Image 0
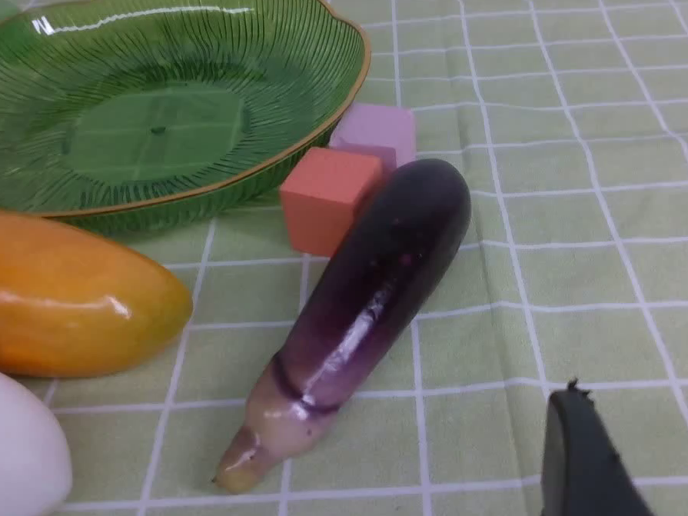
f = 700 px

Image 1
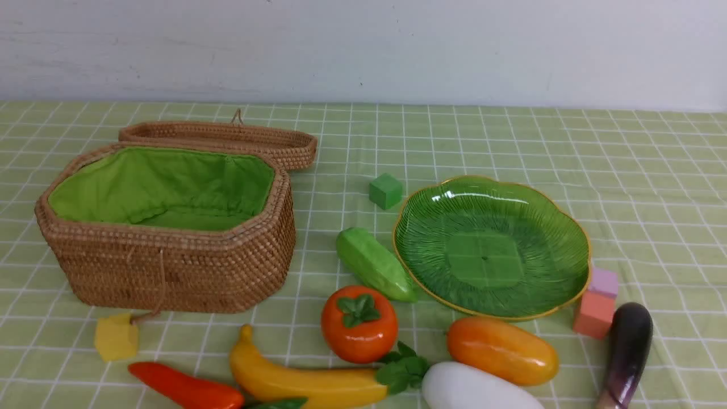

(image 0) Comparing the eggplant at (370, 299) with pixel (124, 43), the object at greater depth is pixel (124, 43).
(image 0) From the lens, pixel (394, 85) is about 44 centimeters away.
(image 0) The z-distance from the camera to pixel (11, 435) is 22 centimeters.
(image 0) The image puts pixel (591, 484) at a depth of 8 centimeters.
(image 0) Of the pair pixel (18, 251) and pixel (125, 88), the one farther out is pixel (125, 88).
